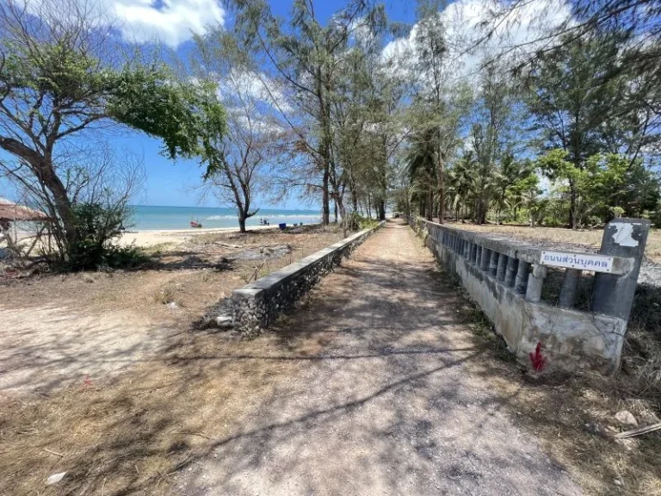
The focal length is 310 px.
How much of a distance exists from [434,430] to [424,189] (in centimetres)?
2813

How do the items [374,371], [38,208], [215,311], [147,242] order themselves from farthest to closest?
[147,242] → [38,208] → [215,311] → [374,371]

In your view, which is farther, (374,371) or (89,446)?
(374,371)

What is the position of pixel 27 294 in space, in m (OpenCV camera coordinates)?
(-5.22, 0.81, 5.34)

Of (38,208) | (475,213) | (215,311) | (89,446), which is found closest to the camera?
(89,446)

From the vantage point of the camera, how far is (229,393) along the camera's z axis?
2.54 meters

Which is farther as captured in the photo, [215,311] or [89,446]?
[215,311]

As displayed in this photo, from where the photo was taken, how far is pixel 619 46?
3537 millimetres

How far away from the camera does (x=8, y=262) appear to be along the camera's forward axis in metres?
6.61

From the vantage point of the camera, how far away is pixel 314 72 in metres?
10.2

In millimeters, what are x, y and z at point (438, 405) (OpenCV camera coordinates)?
(852, 1239, 2441)

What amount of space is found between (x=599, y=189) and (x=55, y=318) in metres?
23.0

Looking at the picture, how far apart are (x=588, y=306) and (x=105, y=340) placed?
4904 mm

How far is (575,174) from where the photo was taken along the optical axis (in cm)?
1623

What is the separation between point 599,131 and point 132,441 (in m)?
7.26

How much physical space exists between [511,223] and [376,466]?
107 feet

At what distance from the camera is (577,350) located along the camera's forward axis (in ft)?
8.52

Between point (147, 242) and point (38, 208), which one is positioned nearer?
point (38, 208)

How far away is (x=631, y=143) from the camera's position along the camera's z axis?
714 centimetres

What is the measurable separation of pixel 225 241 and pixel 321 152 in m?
5.65

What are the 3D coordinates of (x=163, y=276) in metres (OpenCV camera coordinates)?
(-3.65, 0.63, 6.75)

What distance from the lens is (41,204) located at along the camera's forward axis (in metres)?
6.76

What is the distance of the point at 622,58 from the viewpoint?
354 centimetres
